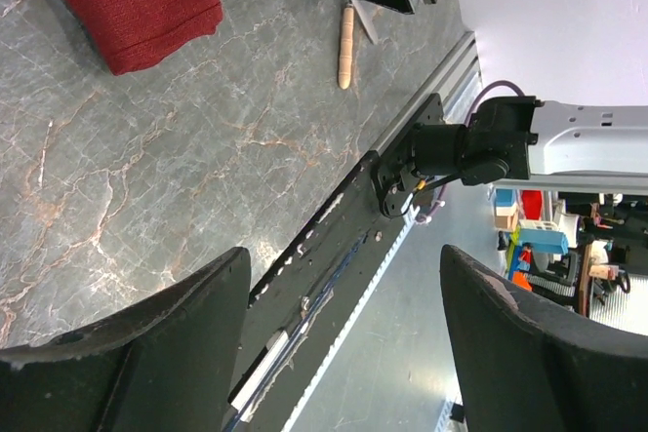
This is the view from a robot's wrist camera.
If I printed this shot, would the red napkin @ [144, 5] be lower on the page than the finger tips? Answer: no
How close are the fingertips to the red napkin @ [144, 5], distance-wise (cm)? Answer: 16.8
